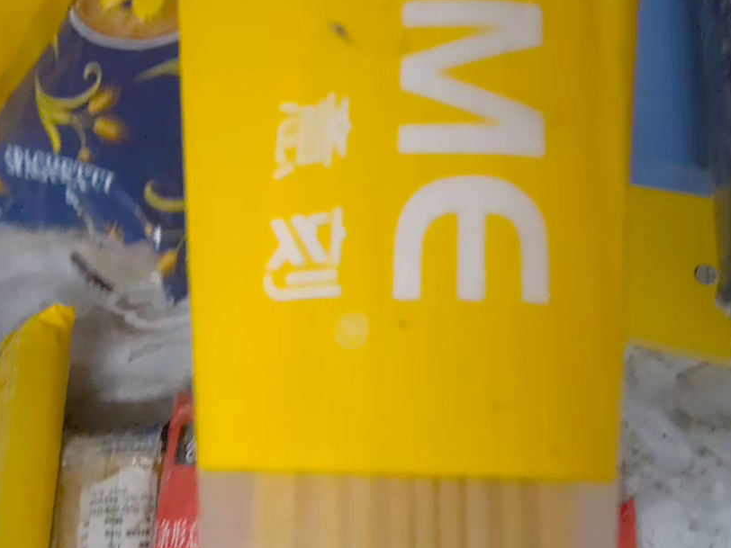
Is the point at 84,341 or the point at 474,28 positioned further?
the point at 84,341

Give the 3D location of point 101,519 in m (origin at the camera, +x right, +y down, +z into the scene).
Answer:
(-0.120, 0.106, 0.275)

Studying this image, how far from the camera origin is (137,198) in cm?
15.7

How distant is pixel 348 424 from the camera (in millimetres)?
56

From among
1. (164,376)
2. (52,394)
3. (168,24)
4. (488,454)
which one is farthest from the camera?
(164,376)

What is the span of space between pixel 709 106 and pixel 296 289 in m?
0.134

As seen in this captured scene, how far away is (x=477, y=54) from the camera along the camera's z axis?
0.215 ft

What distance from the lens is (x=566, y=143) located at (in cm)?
6.3

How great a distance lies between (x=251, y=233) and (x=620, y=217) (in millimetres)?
39

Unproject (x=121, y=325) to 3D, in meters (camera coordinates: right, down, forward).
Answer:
(-0.136, 0.029, 0.348)

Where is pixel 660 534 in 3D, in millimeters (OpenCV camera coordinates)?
(131, 109, 251)

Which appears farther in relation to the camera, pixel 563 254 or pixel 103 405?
pixel 103 405

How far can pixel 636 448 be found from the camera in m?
0.267

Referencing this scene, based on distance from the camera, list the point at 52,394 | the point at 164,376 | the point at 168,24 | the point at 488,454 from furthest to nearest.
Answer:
the point at 164,376 > the point at 52,394 > the point at 168,24 > the point at 488,454

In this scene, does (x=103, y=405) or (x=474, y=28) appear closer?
(x=474, y=28)

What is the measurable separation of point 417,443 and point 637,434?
0.253m

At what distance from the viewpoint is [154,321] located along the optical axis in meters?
0.344

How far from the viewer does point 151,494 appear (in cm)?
28.2

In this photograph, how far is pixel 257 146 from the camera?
67mm

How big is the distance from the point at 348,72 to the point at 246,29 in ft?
0.046

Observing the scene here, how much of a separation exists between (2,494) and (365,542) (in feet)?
0.933

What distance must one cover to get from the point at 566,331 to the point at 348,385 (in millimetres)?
21

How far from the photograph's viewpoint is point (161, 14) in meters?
0.173
